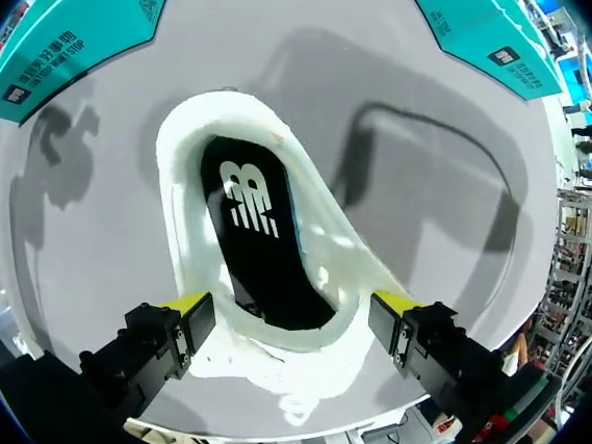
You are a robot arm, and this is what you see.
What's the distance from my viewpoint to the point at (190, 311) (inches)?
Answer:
~3.2 inches.
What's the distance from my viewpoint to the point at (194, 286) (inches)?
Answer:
~4.3 inches.
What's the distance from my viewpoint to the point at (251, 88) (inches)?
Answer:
~7.2 inches.
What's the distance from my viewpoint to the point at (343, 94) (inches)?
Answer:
~7.7 inches.
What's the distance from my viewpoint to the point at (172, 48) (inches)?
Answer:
~6.4 inches.
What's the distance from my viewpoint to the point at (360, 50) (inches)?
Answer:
~7.5 inches.
